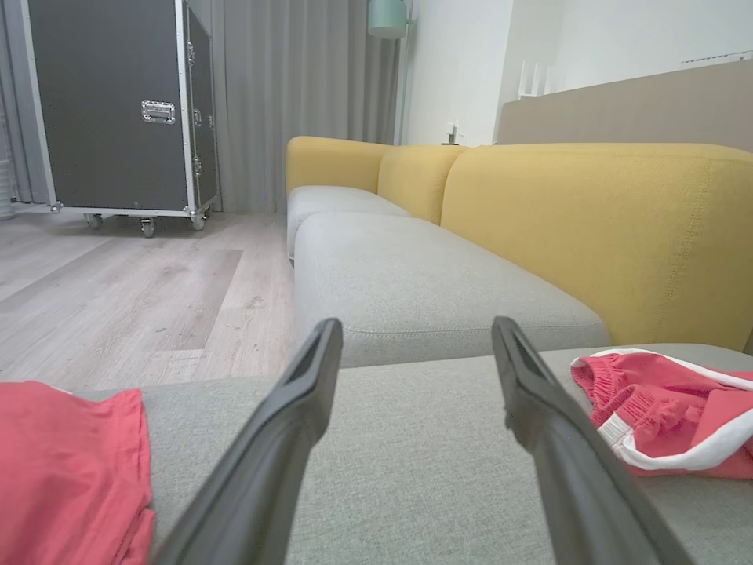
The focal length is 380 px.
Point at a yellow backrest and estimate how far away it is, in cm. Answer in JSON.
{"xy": [645, 224], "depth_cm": 72.5}
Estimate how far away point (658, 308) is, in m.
0.717
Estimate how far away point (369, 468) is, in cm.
26.0
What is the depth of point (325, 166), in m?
2.573
